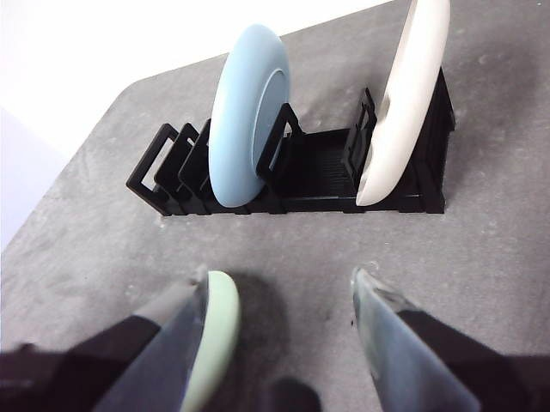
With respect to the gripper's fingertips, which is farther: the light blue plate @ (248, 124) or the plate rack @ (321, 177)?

The plate rack

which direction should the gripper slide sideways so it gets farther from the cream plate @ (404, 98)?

Left

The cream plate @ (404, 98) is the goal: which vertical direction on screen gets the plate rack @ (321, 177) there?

Up

